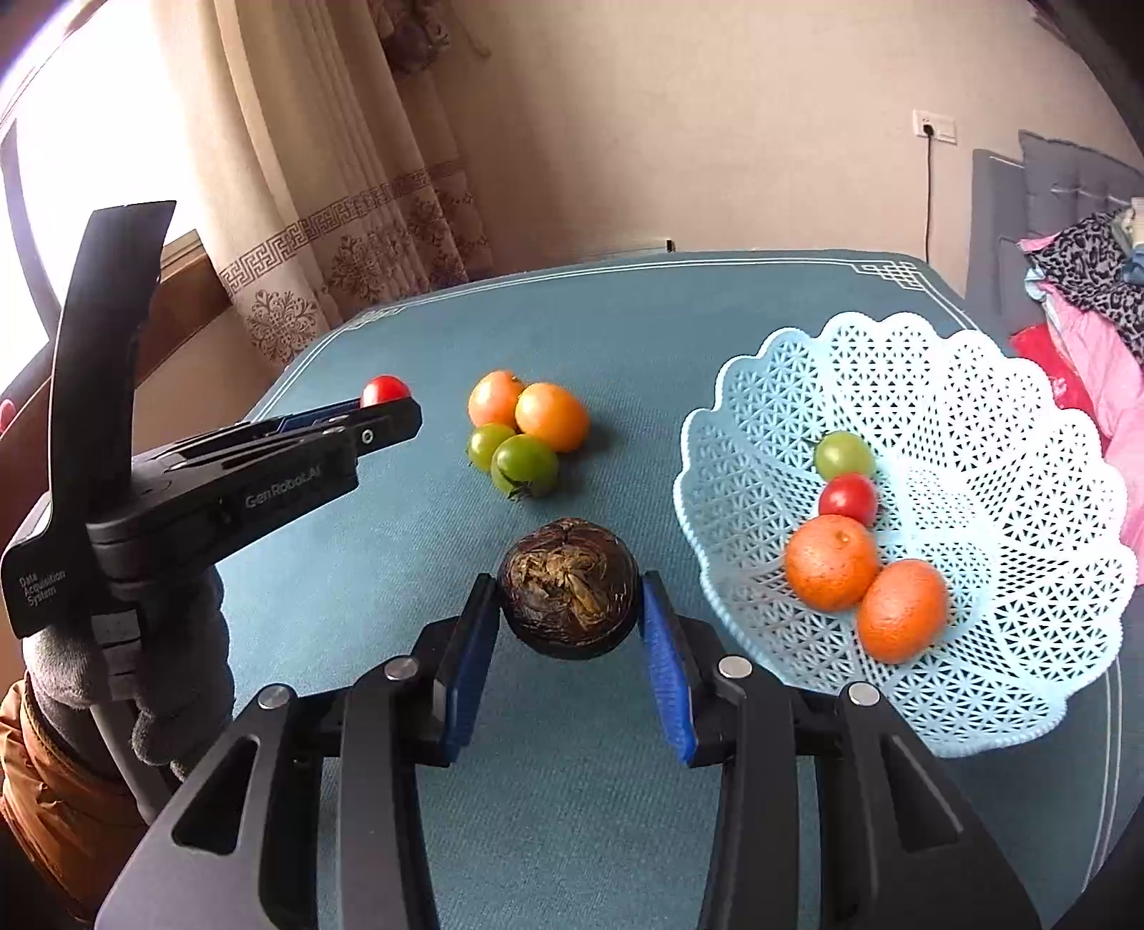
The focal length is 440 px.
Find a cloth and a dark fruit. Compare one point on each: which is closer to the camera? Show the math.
Cloth: pixel (644, 344), depth ≈ 32.2 cm
Dark fruit: pixel (569, 587), depth ≈ 10.5 cm
Compare the depths: 10.5 < 32.2
Answer: dark fruit
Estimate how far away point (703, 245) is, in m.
1.215
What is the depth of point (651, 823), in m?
0.118
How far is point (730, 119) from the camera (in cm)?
89.8
